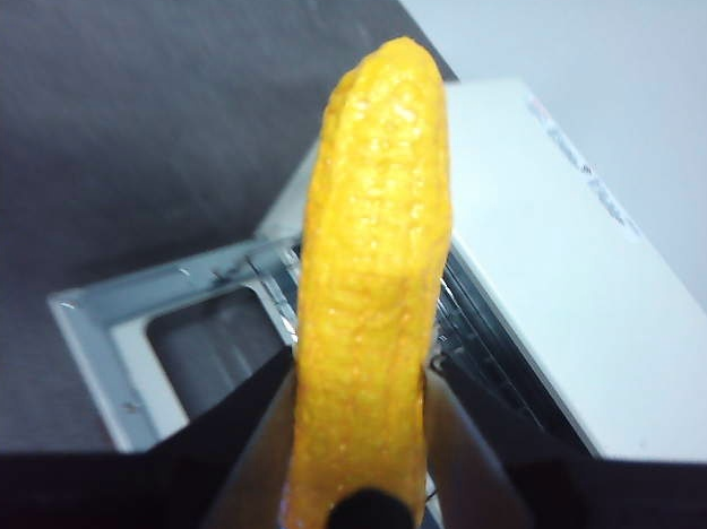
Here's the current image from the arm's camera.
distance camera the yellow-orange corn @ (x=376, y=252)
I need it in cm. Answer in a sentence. The camera is separated from the yellow-orange corn @ (x=376, y=252) by 10.6 centimeters.
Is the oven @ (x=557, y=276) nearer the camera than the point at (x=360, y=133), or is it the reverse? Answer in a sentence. Between the point at (x=360, y=133) and the oven @ (x=557, y=276), the nearer to the camera turns out to be the point at (x=360, y=133).
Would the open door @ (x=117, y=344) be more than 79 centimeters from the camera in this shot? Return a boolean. False
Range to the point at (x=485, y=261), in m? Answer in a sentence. The point at (x=485, y=261) appears at a camera distance of 0.291 meters.
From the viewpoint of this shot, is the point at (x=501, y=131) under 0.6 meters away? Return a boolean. True
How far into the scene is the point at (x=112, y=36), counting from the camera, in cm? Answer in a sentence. The point at (x=112, y=36) lies at roughly 50.0 centimeters from the camera.
